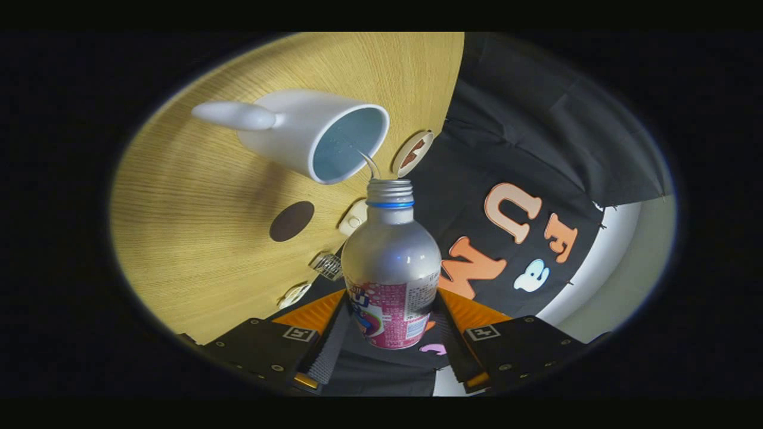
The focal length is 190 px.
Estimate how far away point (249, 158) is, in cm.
15.4
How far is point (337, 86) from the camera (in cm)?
18.2
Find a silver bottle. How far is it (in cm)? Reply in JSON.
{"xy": [390, 262], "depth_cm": 10.3}
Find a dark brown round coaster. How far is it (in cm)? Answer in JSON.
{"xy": [291, 221], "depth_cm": 31.2}
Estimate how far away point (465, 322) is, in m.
0.087
